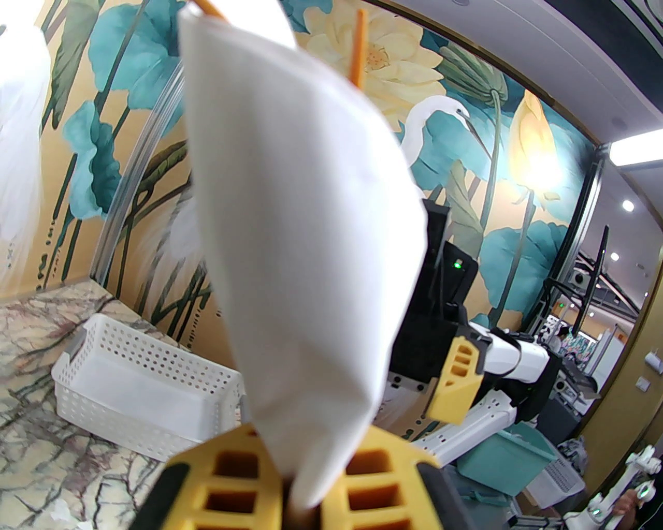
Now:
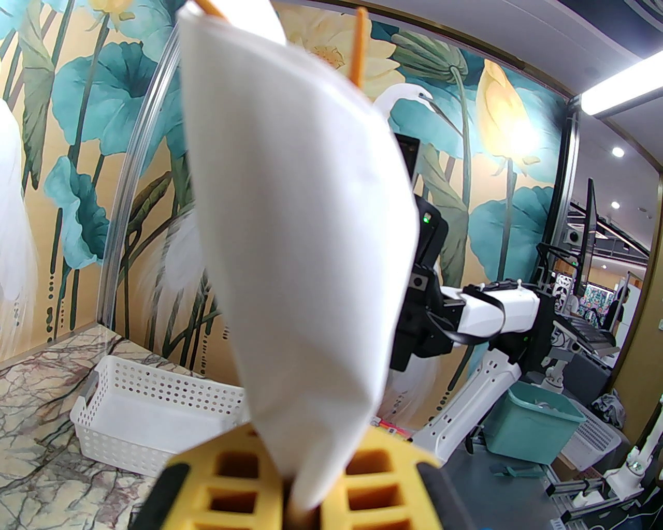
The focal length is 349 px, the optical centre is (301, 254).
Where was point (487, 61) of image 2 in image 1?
[527, 91]
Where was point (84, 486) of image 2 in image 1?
[55, 449]
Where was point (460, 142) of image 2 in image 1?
[488, 165]
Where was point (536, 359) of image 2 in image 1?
moved
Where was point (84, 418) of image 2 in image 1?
[65, 376]
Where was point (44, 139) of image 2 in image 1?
[73, 79]
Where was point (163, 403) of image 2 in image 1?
[147, 372]
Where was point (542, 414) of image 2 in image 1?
[517, 445]
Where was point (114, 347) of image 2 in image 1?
[103, 305]
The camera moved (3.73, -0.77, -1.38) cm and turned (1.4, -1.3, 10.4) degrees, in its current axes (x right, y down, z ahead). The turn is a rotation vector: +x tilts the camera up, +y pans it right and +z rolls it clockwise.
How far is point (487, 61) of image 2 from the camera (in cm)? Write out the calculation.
Same point in image 1: (527, 91)
Lens distortion: too large to triangulate
Depth by eye: about 64.1 cm
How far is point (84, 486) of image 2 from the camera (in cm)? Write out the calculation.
Same point in image 1: (55, 449)
Lens distortion: too large to triangulate
Depth by eye: about 31.1 cm
